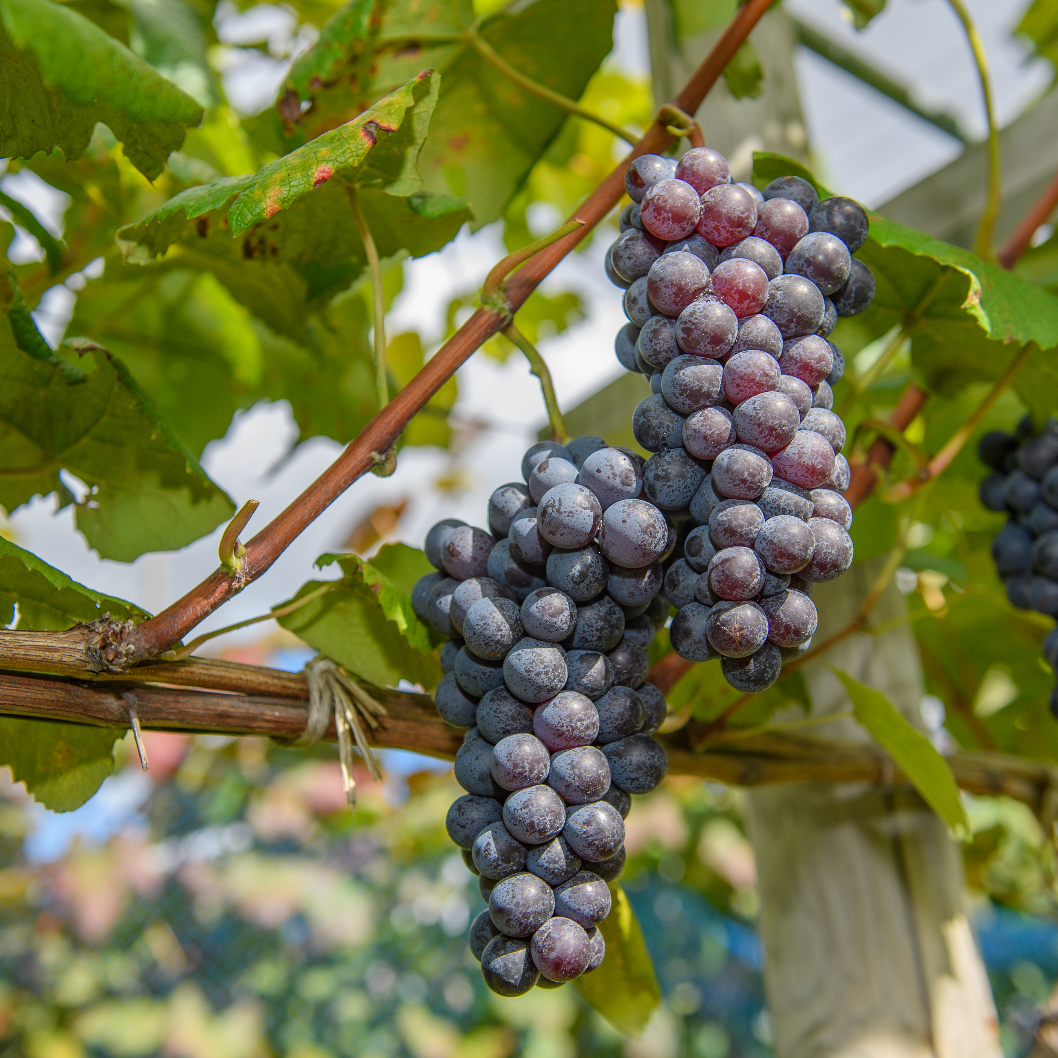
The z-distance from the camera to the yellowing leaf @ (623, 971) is 41 cm.
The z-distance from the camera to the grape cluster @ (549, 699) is 30 cm.
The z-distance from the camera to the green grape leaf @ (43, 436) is 41 cm.
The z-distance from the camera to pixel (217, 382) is 57 cm.
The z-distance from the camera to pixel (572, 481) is 31 cm.
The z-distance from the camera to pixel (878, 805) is 51 cm.
